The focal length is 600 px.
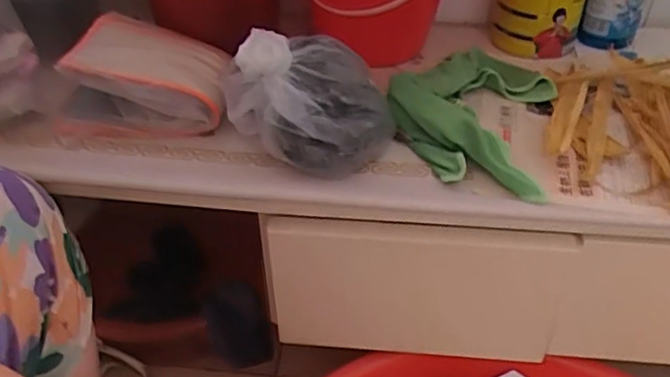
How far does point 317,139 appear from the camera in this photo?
1.687ft

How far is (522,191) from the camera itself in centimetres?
50.7

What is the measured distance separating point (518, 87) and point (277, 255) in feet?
1.020

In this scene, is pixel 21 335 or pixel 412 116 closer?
pixel 21 335

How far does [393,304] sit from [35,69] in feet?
1.336

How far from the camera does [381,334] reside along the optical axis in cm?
61.0

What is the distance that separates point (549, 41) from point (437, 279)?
0.349m

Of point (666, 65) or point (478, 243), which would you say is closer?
point (478, 243)

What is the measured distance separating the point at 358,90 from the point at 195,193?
168mm

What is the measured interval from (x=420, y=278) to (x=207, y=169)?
22.2cm

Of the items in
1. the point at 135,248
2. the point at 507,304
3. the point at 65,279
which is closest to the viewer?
the point at 65,279

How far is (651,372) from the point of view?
627 mm

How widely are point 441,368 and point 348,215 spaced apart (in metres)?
0.231

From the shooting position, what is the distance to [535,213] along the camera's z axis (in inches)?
20.13

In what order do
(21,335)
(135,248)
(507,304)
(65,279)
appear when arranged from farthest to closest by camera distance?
(135,248), (507,304), (65,279), (21,335)

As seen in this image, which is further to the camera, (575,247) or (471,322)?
(471,322)

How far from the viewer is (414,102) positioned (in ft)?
1.807

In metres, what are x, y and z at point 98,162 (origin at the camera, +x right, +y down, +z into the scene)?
(-0.219, -0.024, 0.554)

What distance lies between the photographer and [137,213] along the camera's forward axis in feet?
3.053

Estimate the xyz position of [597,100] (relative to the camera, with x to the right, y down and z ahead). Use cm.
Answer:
(27.1, -9.0, 61.3)

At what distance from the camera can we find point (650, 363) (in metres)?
0.621

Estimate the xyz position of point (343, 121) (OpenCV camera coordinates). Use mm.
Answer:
(7, -58, 513)

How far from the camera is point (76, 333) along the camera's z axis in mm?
525
